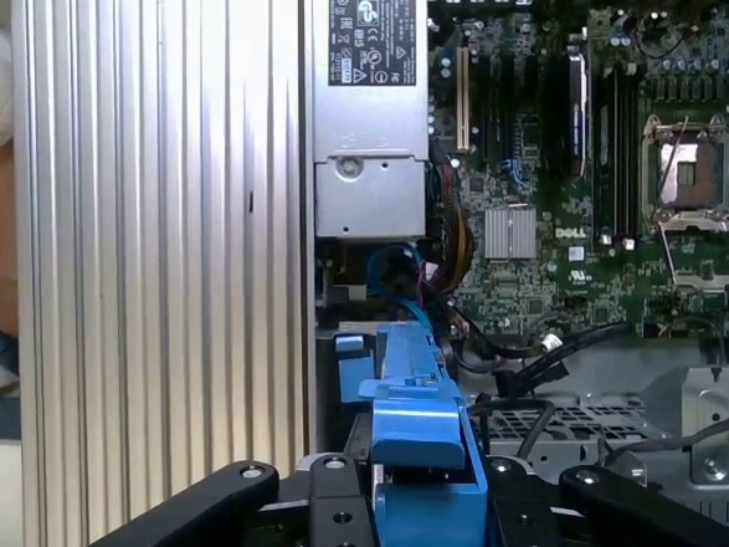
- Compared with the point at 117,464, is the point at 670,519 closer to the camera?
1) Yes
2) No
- 1
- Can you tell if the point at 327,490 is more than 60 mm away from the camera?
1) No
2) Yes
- 2
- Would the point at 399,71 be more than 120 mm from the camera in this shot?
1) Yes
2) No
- 1
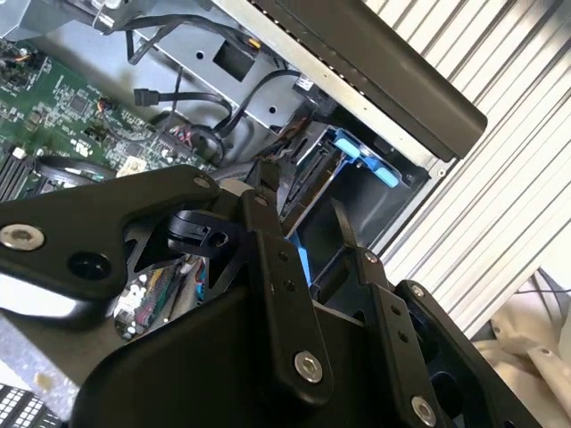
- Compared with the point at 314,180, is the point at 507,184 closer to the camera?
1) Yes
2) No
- 2
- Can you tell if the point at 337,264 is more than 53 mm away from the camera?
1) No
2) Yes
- 2
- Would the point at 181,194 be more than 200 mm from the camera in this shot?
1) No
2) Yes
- 1
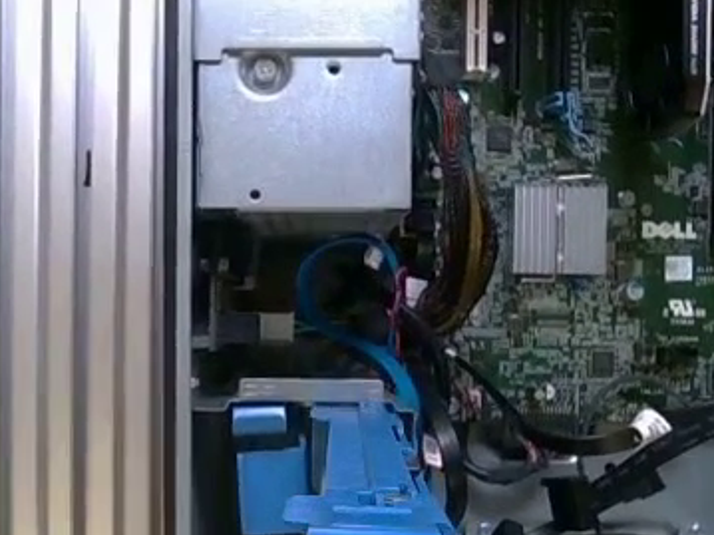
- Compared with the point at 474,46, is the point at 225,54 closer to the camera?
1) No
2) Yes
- 2
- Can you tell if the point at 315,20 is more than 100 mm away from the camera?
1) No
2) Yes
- 2
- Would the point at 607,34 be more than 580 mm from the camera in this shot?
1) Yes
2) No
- 2
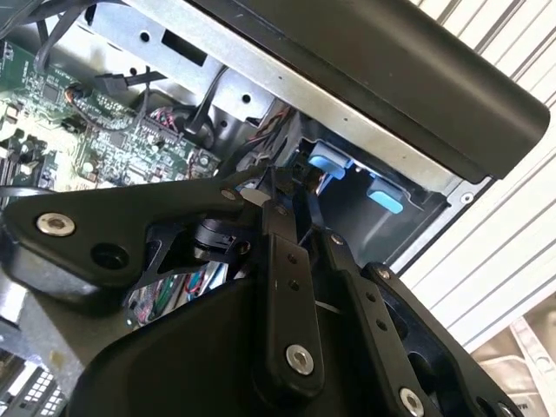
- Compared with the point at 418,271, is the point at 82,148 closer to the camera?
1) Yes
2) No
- 1
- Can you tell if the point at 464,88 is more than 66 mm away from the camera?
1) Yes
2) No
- 1
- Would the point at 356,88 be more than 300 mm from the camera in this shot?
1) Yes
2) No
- 2
